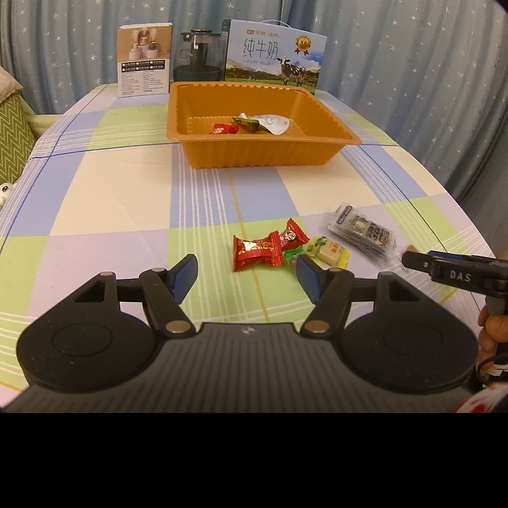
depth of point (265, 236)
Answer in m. ~0.247 metres
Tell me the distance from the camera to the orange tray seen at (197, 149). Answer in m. ~0.279 metres
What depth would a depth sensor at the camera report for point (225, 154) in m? ~0.297 metres
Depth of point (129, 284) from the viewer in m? ~0.083 metres
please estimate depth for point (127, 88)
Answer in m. ~0.487 metres
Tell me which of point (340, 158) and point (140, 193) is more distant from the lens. Point (340, 158)
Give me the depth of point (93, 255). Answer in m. ~0.193 metres
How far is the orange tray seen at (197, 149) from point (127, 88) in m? ~0.384 metres
